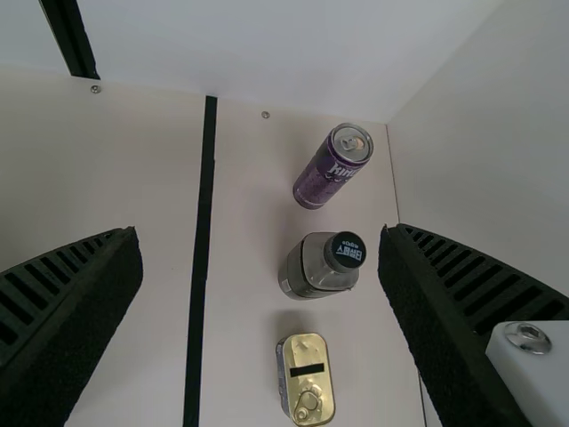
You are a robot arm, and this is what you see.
The spot at 85,51 appears at a camera distance of 46.9 cm.
The scene depth at the spot at 187,168 is 50.6 cm.
In camera coordinates, the spot at 364,92 has a depth of 55.9 cm.
The photo places the spot at 543,38 at a depth of 35.8 cm.
Measured from the camera, the spot at 260,237 is 49.9 cm away.
The z-distance from the camera to the spot at 422,99 is 54.3 cm.
From the viewpoint of this photo, the spot at 262,375 is 43.7 cm away.
